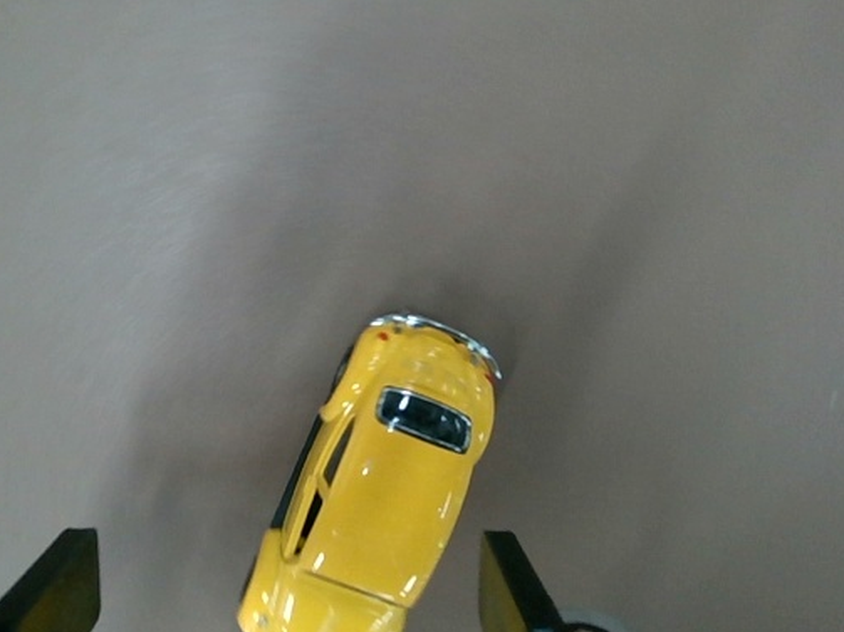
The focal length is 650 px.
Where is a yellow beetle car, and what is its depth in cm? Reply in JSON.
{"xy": [354, 540], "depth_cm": 16.8}
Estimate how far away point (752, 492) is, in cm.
20.6
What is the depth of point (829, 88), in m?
0.193
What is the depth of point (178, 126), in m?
0.186
